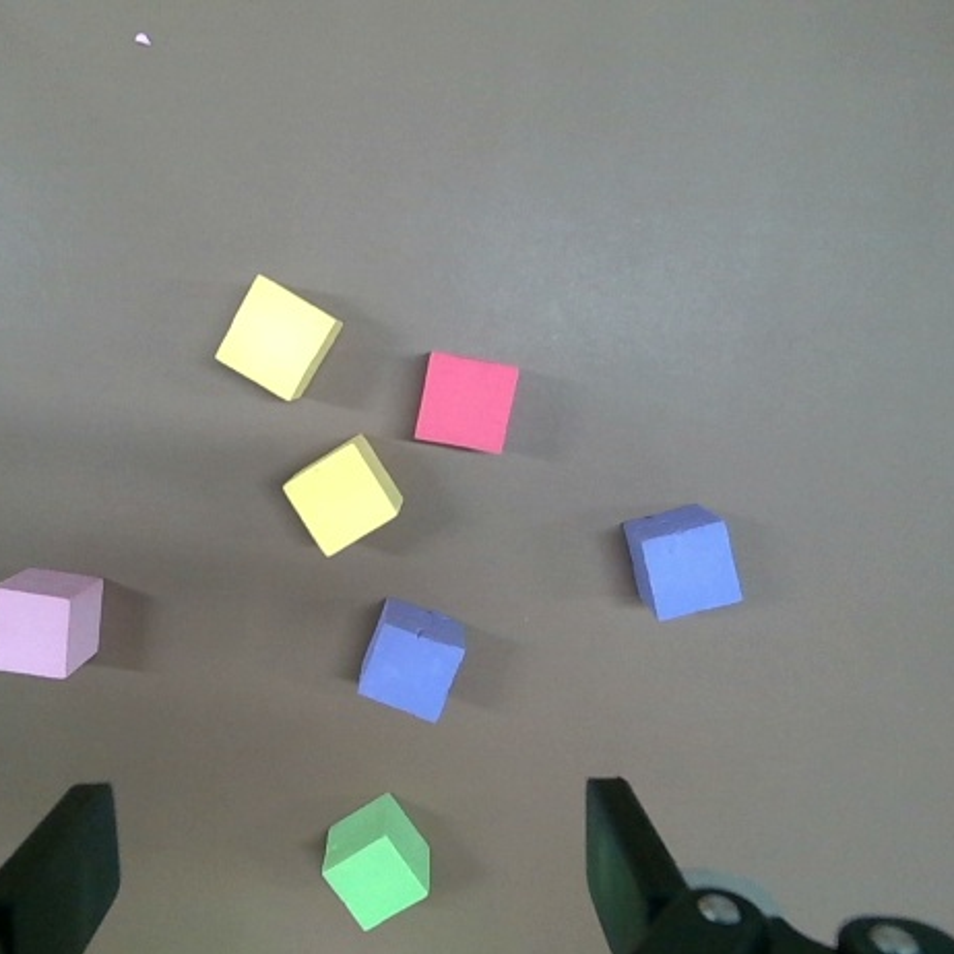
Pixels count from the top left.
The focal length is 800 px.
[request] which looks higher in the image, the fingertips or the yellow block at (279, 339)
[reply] The yellow block at (279, 339)
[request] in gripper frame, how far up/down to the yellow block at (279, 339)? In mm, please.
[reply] Up 122 mm
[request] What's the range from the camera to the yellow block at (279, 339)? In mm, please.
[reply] 533 mm
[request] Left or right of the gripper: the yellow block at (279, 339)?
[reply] Left
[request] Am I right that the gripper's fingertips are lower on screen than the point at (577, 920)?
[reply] No
